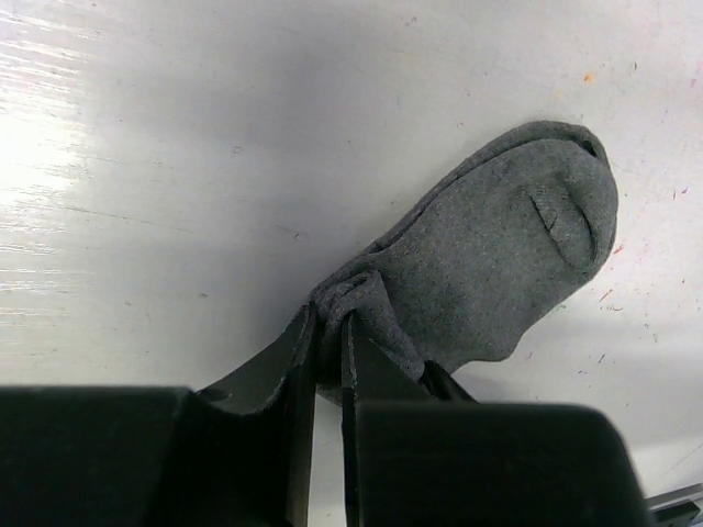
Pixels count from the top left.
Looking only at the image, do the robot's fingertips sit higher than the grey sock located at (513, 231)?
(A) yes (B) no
B
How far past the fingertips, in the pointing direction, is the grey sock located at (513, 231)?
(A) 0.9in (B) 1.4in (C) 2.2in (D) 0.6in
B
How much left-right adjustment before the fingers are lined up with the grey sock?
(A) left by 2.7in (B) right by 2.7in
B
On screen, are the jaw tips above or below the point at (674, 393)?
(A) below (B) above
B
